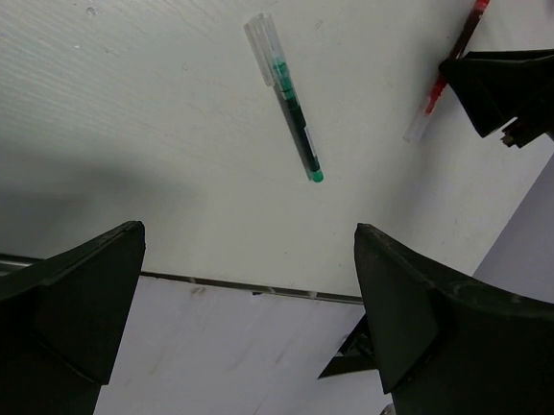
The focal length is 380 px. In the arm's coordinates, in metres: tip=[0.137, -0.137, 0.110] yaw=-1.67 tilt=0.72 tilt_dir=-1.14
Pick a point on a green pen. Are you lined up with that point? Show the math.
Green pen: pixel (260, 30)
Spot straight below the gripper: (148, 145)
Offset right in the image ≈ 0.078 m
Offset up in the image ≈ 0.055 m
Image right, in the arm's axes = (cos(yaw), sin(yaw)) = (cos(-1.67), sin(-1.67)) = (-0.099, -0.995)
Image up, in the arm's axes = (-sin(yaw), cos(yaw)) = (0.995, -0.099)
Move = offset right · image right + offset up · image up = 0.078 · (-0.099, -0.995) + 0.055 · (0.995, -0.099) = (0.047, -0.083) m
Target = tip + move = (0.137, -0.137) + (0.047, -0.083) = (0.184, -0.220) m
Length of the move = √(0.047² + (-0.083)²) = 0.095 m
Lined up (within 0.02 m)? 0.095 ≥ 0.02, so no
